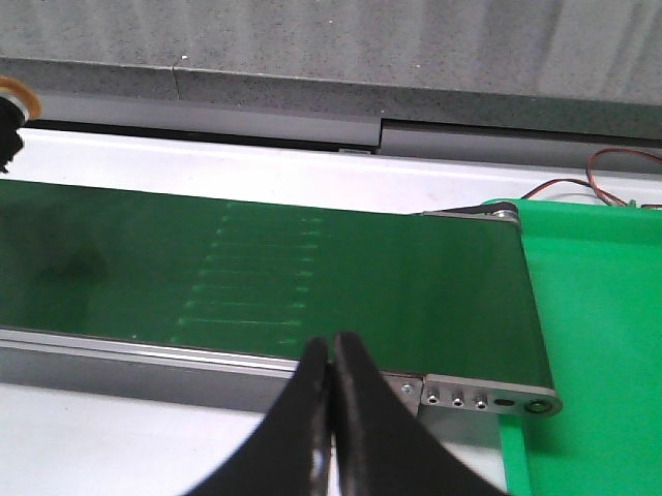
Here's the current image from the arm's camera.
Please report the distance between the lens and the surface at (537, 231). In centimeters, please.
49.5 cm.
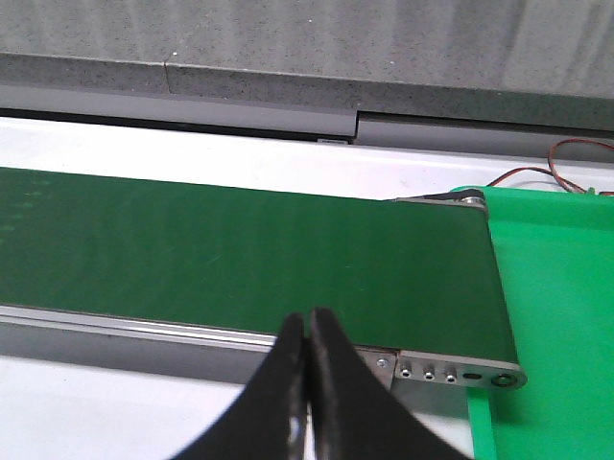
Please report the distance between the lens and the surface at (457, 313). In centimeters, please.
33.0 cm.
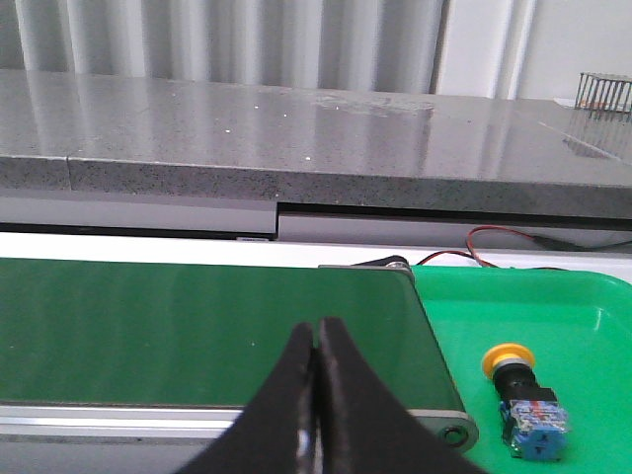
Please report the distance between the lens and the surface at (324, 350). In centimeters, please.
9.5 cm.
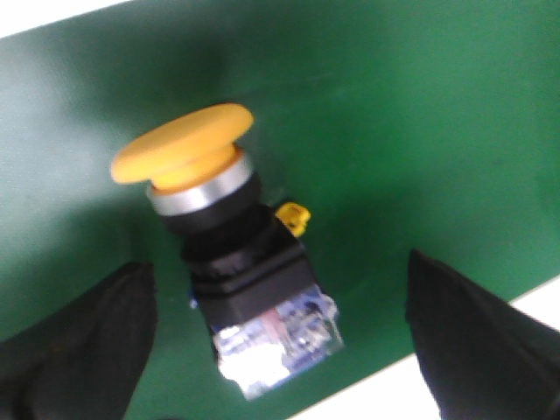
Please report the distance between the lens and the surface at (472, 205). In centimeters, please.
16.5 cm.
